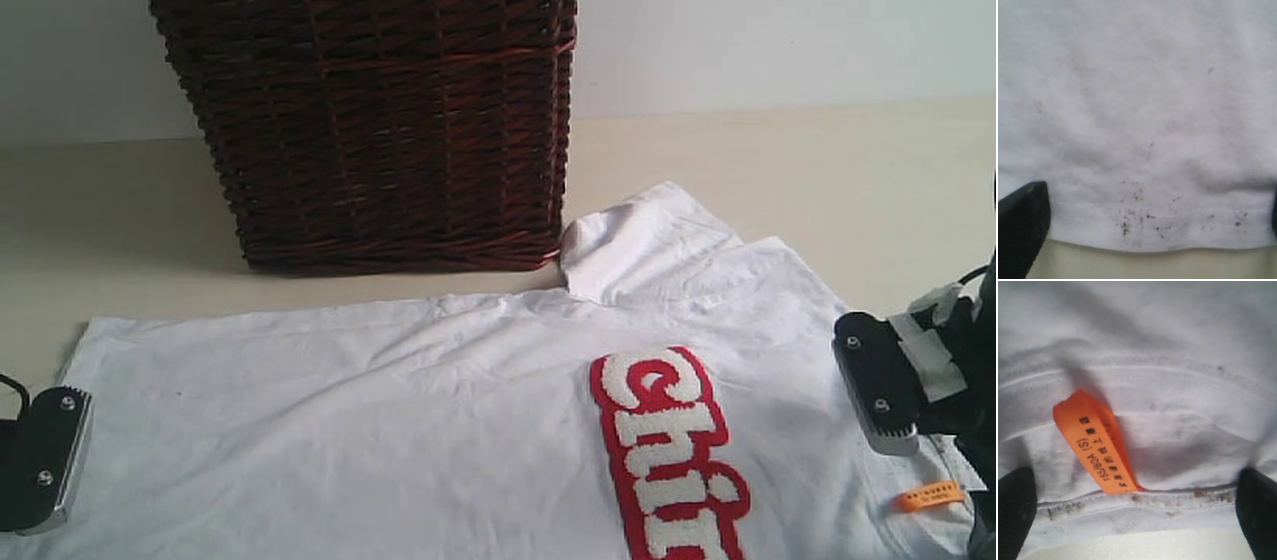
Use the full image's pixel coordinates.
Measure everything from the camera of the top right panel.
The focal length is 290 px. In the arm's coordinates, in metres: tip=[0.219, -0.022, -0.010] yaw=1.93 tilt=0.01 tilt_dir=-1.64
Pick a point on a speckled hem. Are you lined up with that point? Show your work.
Speckled hem: pixel (1162, 223)
Going straight down, the gripper lands at: (1164, 202)
Offset right in the image ~ -0.001 m
Offset up in the image ~ -0.009 m
Image right, in the arm's axes = (cos(yaw), sin(yaw)) = (cos(1.93), sin(1.93)) = (-0.352, 0.936)
Image up, in the arm's axes = (-sin(yaw), cos(yaw)) = (-0.936, -0.352)
Move = offset right * image right + offset up * image up = -0.001 * (-0.352, 0.936) + (-0.009) * (-0.936, -0.352) = (0.009, 0.002) m
Target = tip + move = (0.219, -0.022) + (0.009, 0.002) = (0.228, -0.020) m
Distance to move = sqrt(0.009**2 + 0.002**2) = 0.009 m
Lined up (within 0.02 m)? 0.009 < 0.02, so yes
